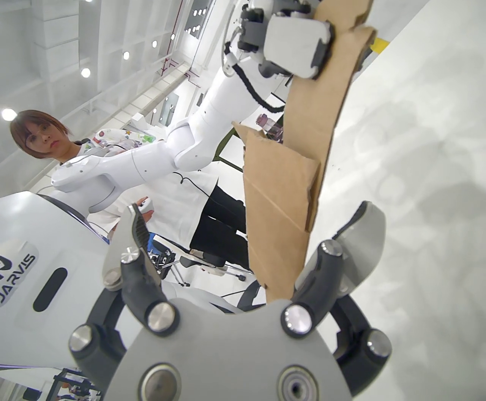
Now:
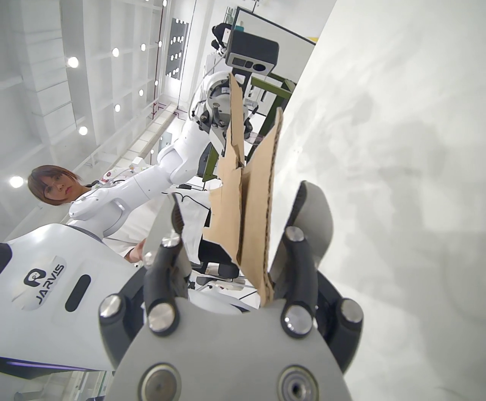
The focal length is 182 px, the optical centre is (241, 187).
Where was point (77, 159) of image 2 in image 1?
[75, 102]
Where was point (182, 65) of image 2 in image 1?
[204, 23]
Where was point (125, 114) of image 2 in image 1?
[133, 64]
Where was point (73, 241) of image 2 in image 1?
[50, 222]
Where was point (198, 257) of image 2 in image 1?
[189, 244]
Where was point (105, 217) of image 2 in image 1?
[92, 192]
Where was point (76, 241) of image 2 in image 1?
[53, 223]
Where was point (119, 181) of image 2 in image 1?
[112, 146]
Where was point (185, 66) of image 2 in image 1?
[207, 25]
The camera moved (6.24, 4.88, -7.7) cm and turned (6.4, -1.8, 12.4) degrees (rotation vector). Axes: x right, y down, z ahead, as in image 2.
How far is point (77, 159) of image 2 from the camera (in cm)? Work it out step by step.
Same point in image 1: (75, 102)
Lens distortion: too large to triangulate
Estimated depth ~ 429.2 cm
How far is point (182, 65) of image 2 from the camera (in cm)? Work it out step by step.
Same point in image 1: (204, 23)
Lens distortion: too large to triangulate
Estimated depth ~ 541.0 cm
